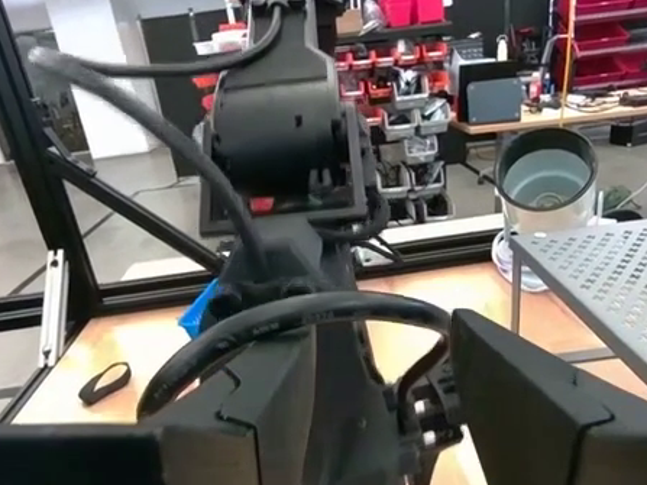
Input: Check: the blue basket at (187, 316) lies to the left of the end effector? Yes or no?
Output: Yes
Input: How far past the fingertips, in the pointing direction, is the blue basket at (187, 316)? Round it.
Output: 14 inches
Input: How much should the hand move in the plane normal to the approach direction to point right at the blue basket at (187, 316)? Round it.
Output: 7 inches to the left, then 8 inches down
